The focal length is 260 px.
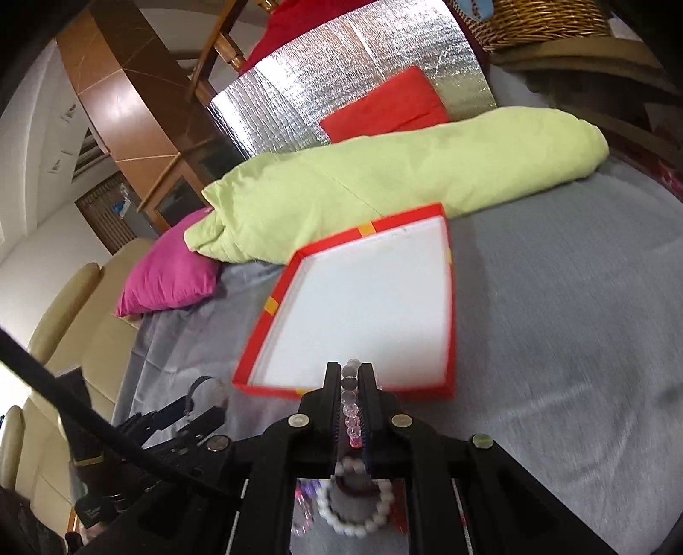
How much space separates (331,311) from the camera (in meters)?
0.336

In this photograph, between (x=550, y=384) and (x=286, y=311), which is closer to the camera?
(x=550, y=384)

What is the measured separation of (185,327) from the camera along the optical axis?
2.087 ft

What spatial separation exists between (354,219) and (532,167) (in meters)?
0.292

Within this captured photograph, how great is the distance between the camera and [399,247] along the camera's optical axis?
0.352 m

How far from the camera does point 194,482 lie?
1.89 inches

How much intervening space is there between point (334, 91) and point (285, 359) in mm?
907

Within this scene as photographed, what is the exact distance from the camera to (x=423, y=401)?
194 mm

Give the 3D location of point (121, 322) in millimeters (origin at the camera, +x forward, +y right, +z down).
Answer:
(609, -722, 70)

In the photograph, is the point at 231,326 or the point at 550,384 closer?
the point at 550,384

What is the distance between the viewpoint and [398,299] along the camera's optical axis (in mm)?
286

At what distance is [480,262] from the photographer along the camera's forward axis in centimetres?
26.6

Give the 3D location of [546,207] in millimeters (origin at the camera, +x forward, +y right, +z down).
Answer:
(264, 273, -128)

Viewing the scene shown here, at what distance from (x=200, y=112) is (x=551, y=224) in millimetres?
1291

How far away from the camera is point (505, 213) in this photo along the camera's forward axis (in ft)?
0.983

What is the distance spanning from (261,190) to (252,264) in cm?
18.8

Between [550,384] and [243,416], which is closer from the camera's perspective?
[550,384]
